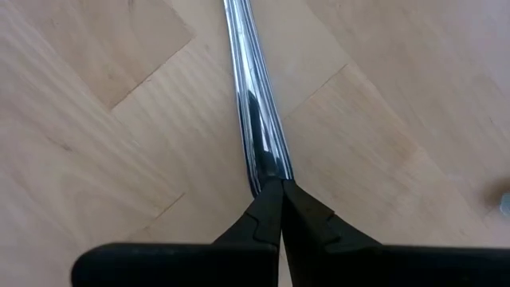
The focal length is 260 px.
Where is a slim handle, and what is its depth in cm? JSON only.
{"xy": [249, 88], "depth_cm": 9.9}
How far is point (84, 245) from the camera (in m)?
0.098
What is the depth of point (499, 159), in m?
0.109
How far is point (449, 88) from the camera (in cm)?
10.6
